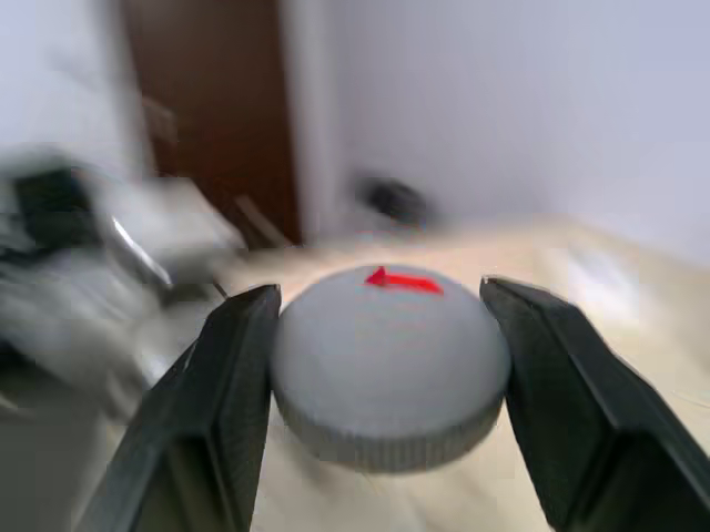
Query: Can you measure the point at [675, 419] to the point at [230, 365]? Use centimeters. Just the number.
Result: 6.5
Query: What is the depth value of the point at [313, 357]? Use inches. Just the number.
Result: 3.2
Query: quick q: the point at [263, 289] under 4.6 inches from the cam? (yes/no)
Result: Yes
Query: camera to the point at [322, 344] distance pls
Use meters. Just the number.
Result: 0.084
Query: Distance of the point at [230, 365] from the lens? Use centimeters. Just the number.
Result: 6.6
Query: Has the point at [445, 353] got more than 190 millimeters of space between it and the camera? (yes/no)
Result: No
